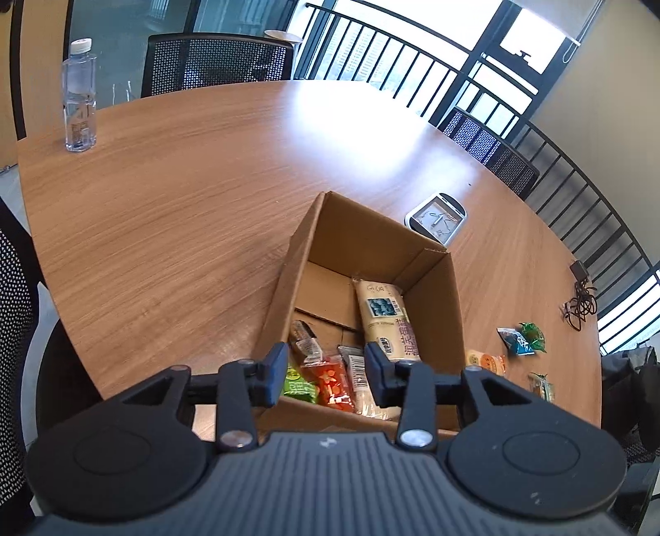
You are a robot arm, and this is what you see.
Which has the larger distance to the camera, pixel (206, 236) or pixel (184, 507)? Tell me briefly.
Pixel (206, 236) lies farther out.
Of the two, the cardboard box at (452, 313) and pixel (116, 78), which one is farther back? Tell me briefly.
Pixel (116, 78) is more distant.
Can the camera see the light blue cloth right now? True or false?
False
